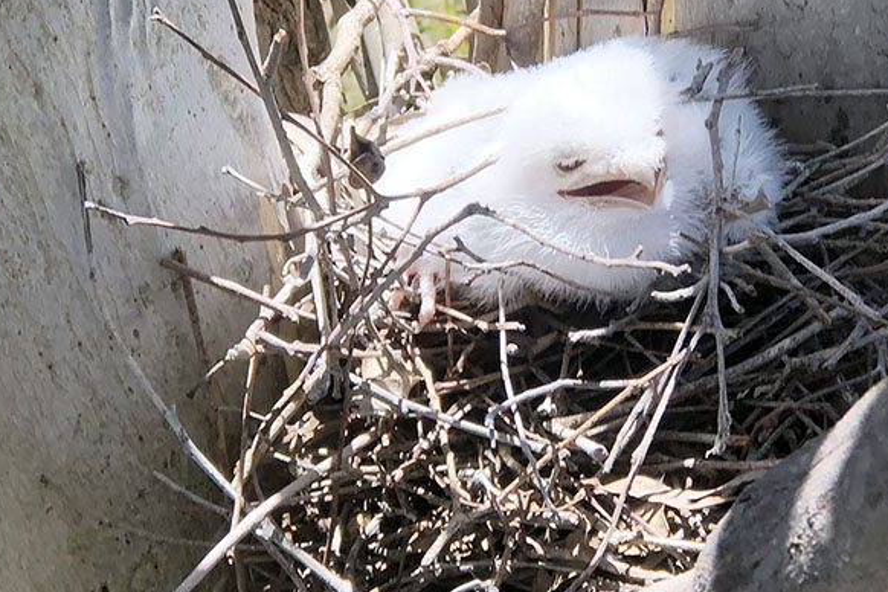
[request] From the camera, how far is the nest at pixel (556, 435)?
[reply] ~32.1 inches.
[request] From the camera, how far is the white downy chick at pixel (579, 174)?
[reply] ~37.4 inches.
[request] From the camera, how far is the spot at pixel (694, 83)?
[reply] ~36.5 inches.
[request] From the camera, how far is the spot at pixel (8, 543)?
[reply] ~30.2 inches.
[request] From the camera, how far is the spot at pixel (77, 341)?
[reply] ~30.3 inches.
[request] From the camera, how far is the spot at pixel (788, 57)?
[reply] ~35.7 inches.
